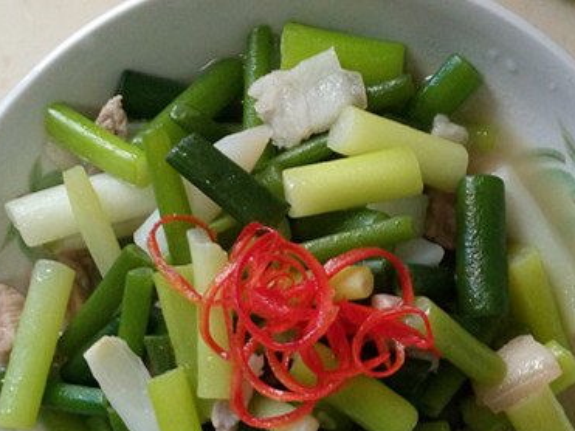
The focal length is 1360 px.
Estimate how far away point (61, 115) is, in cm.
38.1
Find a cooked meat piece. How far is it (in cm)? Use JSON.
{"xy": [3, 321], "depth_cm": 38.2}
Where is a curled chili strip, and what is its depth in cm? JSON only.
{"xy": [296, 318], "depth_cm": 34.4}
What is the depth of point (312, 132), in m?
0.381
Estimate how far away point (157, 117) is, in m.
0.387
